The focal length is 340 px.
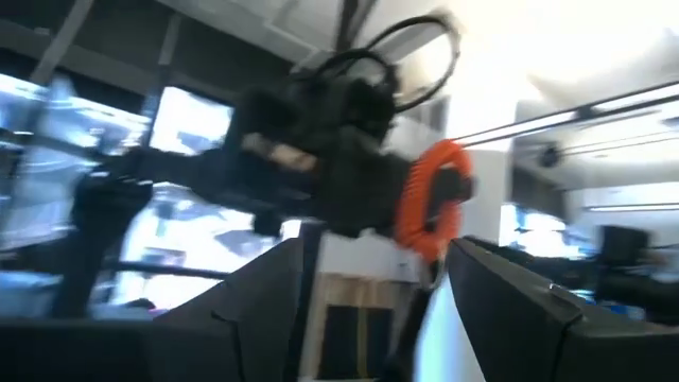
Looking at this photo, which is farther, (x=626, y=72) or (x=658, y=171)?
(x=658, y=171)

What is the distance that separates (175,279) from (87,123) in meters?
1.406

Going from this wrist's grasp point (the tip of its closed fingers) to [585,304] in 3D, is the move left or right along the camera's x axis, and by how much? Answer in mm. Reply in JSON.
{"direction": "right", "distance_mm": 37}

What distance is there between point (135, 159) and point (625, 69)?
3167 mm

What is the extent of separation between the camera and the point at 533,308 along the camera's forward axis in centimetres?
6.6

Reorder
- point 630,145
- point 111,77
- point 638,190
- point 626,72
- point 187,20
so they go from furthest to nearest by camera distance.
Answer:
point 638,190 > point 630,145 > point 187,20 > point 111,77 > point 626,72

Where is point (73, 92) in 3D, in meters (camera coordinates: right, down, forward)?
(-2.106, -0.795, 2.660)

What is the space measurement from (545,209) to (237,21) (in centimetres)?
402.5

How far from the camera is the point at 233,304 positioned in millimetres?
64

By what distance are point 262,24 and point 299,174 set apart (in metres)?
3.287

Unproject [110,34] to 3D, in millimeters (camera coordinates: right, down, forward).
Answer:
(-1930, -1331, 2827)

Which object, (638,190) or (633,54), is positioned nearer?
(633,54)

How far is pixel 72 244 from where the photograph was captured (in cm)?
43.3

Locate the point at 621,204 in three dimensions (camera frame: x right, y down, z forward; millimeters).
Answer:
(3261, 115, 3976)

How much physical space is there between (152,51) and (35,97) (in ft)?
3.016

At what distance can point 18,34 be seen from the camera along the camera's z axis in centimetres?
256.3

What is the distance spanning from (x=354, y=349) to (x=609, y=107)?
283.7cm

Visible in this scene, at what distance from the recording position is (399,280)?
3.768 meters

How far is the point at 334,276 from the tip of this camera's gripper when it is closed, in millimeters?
3448

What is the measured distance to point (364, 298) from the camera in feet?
11.652

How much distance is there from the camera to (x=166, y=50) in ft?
9.822

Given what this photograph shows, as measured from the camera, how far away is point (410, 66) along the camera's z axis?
2765 millimetres

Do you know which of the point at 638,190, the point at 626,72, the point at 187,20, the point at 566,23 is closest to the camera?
the point at 566,23

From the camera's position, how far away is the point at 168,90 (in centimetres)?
295.9

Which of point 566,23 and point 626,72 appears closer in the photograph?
point 566,23

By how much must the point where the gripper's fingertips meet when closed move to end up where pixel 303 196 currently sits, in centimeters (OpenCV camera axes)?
(-3.3, -1.8, 9.9)

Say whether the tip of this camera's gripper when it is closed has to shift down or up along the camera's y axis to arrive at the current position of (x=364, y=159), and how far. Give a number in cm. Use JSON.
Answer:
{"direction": "up", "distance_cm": 4.0}
